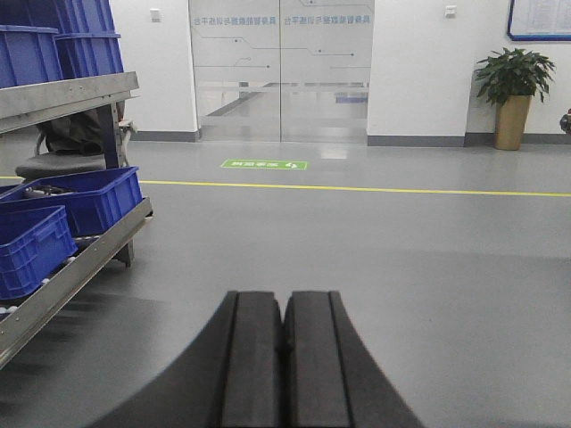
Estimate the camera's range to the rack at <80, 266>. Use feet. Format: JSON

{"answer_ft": 4.5}

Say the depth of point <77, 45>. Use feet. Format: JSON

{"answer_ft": 4.7}

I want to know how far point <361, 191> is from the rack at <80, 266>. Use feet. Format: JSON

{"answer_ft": 6.8}

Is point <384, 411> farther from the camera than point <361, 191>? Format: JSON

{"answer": false}

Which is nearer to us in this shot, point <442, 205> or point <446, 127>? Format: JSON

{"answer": "point <442, 205>"}

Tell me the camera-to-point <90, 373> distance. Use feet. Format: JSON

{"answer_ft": 4.6}

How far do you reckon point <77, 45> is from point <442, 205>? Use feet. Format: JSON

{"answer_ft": 7.4}

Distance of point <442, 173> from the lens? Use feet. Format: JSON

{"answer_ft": 11.3}

